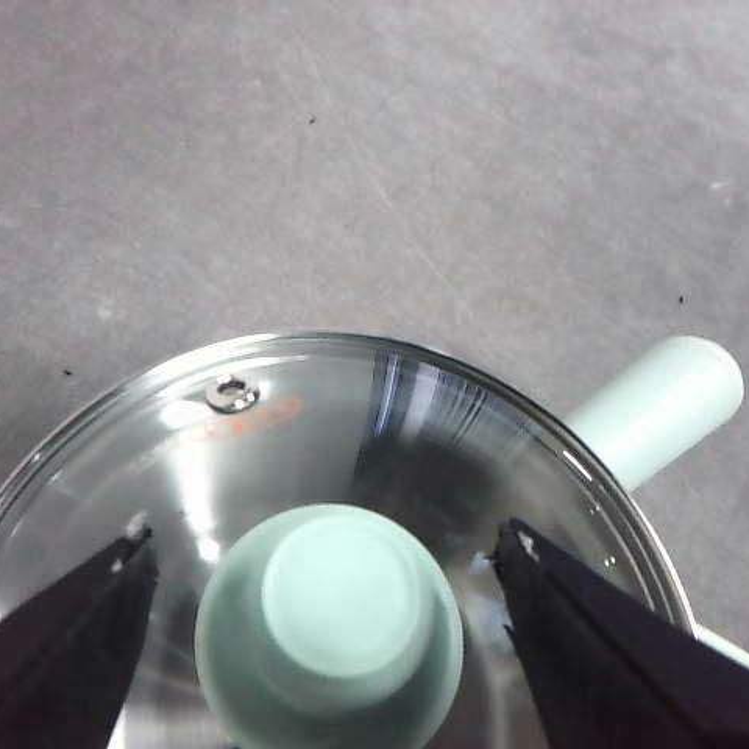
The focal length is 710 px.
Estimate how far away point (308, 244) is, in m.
0.395
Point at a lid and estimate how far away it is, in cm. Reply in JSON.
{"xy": [286, 468], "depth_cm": 18.5}
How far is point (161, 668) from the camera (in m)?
0.162
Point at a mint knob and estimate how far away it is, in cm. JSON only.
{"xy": [330, 628], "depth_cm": 10.9}
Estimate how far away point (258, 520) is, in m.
0.183
